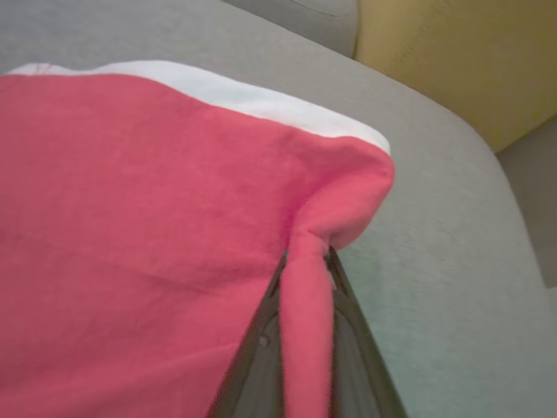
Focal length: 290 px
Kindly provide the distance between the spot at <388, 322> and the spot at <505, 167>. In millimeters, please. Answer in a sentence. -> They're about 476 mm apart.
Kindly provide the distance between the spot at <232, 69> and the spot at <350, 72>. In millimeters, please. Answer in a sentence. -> They're about 134 mm apart.
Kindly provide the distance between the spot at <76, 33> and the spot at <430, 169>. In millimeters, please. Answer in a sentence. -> They're about 270 mm apart.
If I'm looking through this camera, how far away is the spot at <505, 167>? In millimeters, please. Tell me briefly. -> 468 mm, roughly.
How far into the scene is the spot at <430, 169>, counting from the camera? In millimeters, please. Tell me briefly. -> Around 248 mm.
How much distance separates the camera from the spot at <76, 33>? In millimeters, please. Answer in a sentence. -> It's roughly 181 mm from the lens.
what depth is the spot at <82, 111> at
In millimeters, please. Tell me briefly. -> 148 mm.
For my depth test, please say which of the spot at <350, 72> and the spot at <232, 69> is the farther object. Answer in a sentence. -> The spot at <350, 72> is more distant.
